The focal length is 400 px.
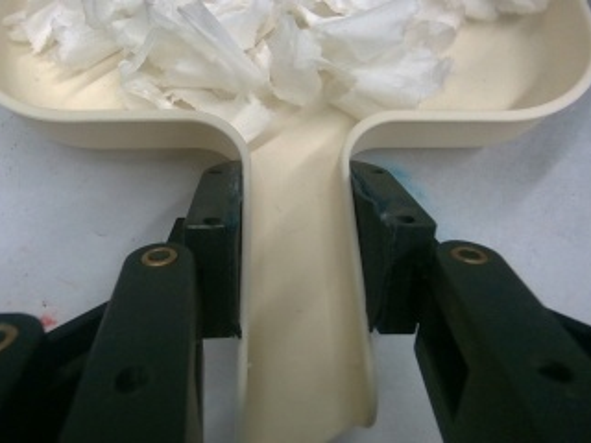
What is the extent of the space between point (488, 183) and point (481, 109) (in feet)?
0.090

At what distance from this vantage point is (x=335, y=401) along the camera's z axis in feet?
0.291

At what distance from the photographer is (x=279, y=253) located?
9.8 cm

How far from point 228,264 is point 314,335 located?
0.030 metres

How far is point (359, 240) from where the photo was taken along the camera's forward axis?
90 mm

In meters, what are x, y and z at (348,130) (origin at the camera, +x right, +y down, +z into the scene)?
(0.014, -0.024, 0.107)

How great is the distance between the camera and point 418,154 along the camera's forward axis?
0.133m

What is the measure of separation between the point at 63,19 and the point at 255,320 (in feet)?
0.314

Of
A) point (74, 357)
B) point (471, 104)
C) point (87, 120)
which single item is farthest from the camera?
point (471, 104)

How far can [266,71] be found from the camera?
3.97 inches

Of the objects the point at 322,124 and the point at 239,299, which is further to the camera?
the point at 322,124

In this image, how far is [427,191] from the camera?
0.130 meters

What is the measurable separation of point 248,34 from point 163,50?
0.85 inches

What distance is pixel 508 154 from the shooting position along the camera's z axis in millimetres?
136

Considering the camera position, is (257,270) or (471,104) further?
(471,104)

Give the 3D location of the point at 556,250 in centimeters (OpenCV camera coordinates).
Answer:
(8.1, 0.9, 13.0)

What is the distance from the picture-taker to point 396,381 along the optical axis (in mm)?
115
